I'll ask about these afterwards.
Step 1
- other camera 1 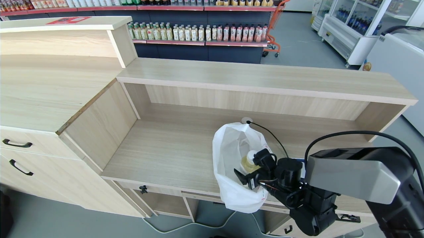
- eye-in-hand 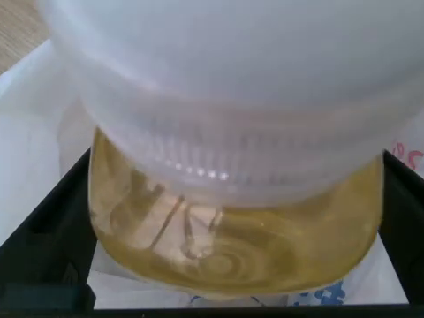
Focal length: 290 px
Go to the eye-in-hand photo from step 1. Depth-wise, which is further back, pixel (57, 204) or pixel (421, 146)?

Pixel (421, 146)

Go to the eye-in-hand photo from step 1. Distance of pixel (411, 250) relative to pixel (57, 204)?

10.5 centimeters

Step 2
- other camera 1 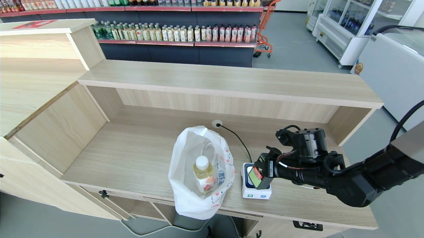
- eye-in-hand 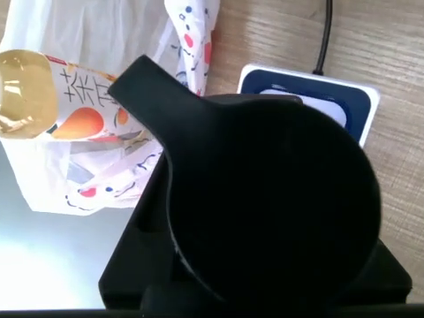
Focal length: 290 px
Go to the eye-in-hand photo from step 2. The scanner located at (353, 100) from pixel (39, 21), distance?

33.6 centimeters

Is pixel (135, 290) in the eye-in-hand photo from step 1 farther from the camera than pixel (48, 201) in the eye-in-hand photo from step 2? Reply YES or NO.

NO

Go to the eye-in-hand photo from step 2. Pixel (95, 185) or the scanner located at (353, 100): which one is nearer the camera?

The scanner located at (353, 100)

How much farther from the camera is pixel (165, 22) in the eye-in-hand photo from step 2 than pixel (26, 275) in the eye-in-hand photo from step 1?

24.5 centimeters

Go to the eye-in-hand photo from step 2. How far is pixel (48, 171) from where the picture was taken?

28.3 centimeters

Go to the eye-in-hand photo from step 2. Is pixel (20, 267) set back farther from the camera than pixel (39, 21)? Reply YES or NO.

YES

